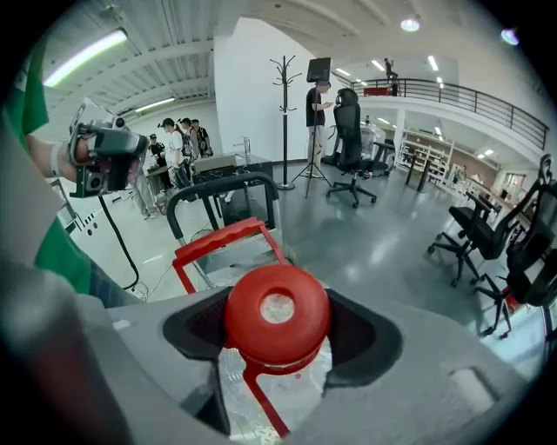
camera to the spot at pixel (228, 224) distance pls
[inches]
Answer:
42.6
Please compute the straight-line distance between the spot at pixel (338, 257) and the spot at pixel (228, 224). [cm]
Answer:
90.4
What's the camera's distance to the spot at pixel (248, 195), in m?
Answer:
1.526
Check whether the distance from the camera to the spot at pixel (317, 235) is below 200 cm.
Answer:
yes
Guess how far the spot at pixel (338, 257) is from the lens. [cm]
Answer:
85.5
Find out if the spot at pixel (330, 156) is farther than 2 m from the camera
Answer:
yes
